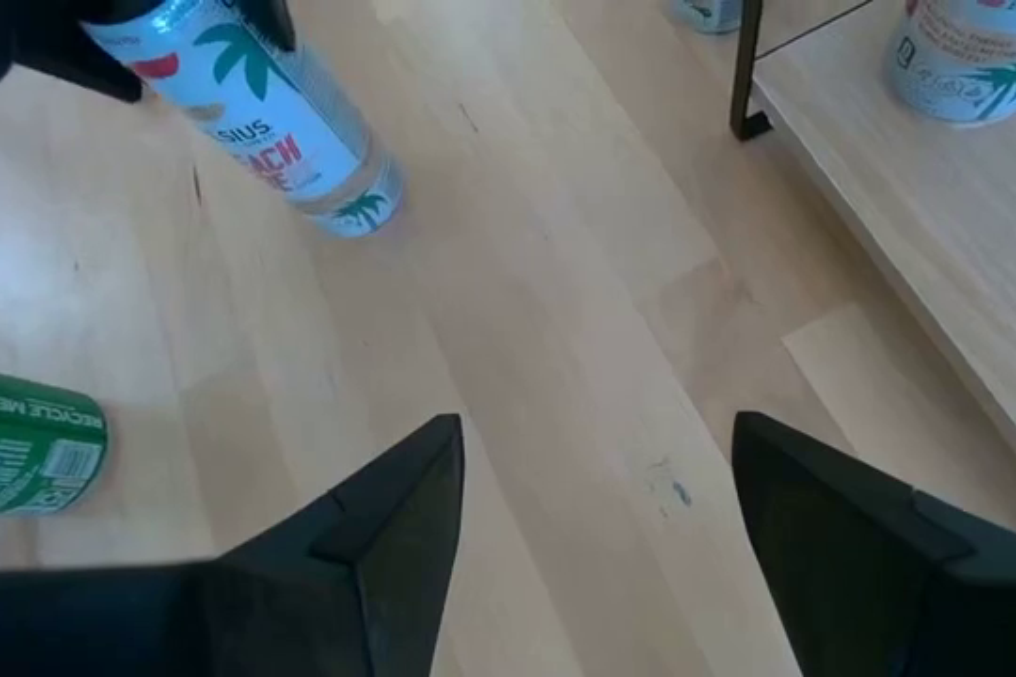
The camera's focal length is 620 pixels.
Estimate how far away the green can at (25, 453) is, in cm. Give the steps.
Real span ≈ 6.3 cm
Endpoints: (25, 380), (25, 512)
Span in pixels = 512 - 380 = 132 px
Distance from the camera = focal length · real span / span in pixels = 620 · 6.3 / 132 = 29.6 cm
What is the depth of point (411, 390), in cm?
30.0
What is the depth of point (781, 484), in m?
0.088
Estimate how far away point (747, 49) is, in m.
0.252
